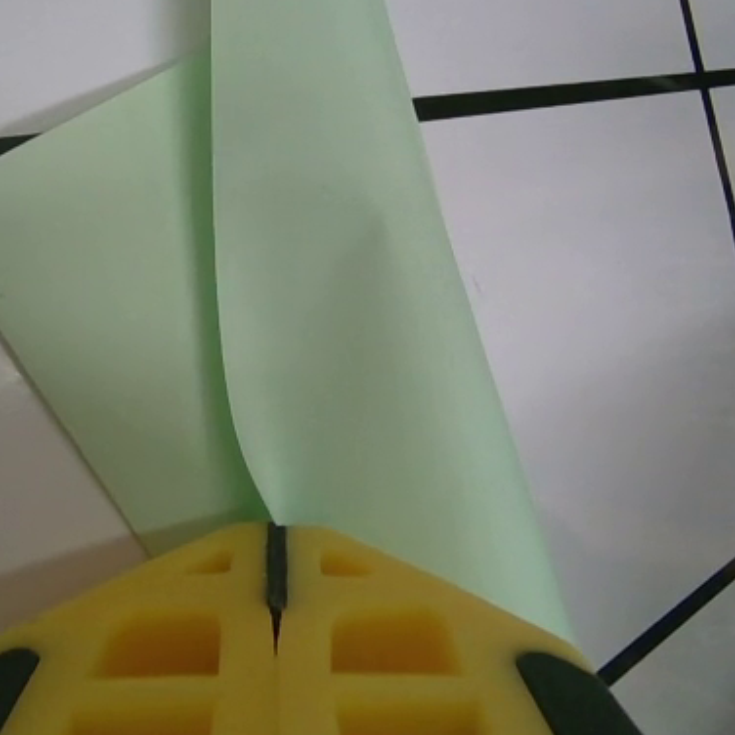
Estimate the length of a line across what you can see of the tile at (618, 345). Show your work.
Actual size ≈ 9.5 cm
Endpoints: (559, 107), (681, 595)
Apparent size = sqrt((681 - 559)^2 + (595 - 107)^2) = 503 px
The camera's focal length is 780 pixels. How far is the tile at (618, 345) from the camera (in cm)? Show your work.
Depth = focal length * actual size / apparent size = 780 * 9.5 / 503 = 14.7 cm
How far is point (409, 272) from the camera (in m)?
0.10
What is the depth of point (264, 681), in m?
0.06
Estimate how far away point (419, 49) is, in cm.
12.4
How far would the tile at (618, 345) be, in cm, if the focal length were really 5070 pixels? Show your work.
Depth = focal length * actual size / apparent size = 5070 * 9.5 / 503 = 95.8 cm
